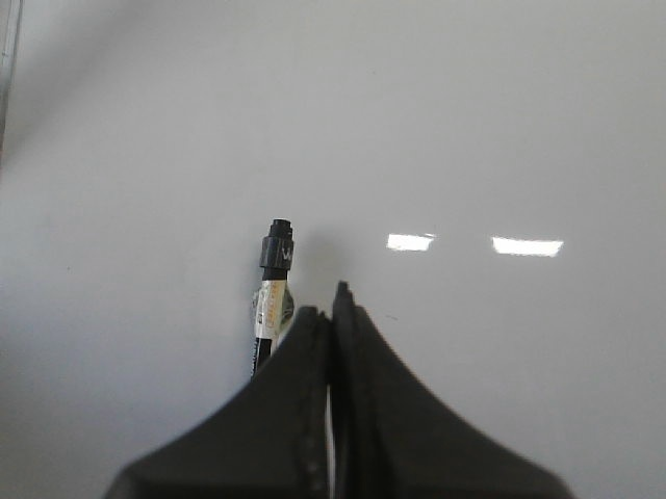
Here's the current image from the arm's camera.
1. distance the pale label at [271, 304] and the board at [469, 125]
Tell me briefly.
distance from the pale label at [271, 304] to the board at [469, 125] is roughly 7.7 inches
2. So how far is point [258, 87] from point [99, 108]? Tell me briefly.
A string stretched from point [258, 87] to point [99, 108] would measure 4.8 inches.
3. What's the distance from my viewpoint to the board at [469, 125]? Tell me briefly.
The depth of the board at [469, 125] is 15.0 inches.
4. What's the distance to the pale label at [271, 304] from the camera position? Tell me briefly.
The distance between the lens and the pale label at [271, 304] is 13.8 inches.
